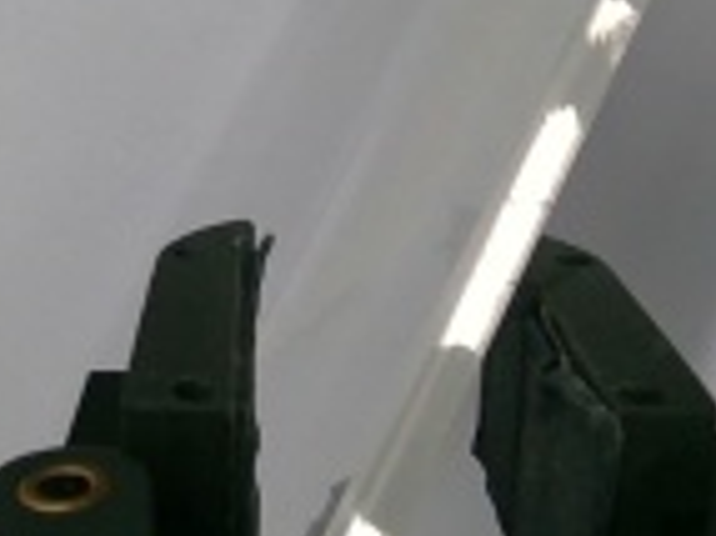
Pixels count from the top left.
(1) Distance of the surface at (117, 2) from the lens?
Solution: The depth is 39.9 cm.
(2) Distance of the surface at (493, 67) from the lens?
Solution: 35.1 cm from the camera.
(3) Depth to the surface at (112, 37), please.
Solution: Its depth is about 39.2 cm.
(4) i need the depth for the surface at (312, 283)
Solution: 33.2 cm from the camera.
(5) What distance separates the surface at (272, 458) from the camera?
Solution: That's 31.1 cm.
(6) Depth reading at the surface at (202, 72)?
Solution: Maybe 37.6 cm.
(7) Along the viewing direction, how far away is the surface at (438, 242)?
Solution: Close to 32.8 cm.
